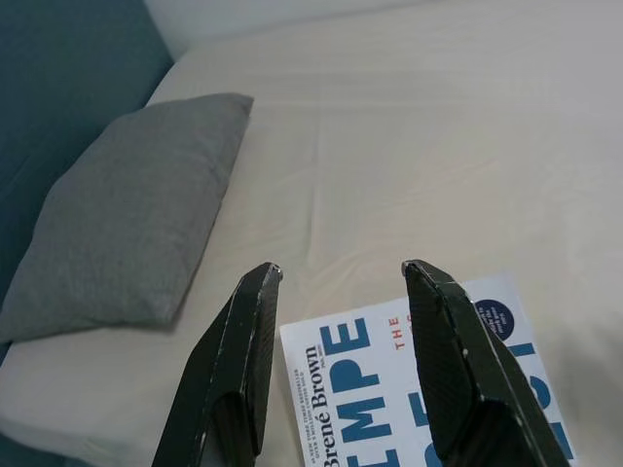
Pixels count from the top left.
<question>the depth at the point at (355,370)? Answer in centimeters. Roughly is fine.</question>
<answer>The depth is 34cm.</answer>
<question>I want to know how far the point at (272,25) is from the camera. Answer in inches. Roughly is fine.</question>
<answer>Depth: 35in.</answer>
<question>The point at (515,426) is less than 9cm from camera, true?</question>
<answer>yes</answer>
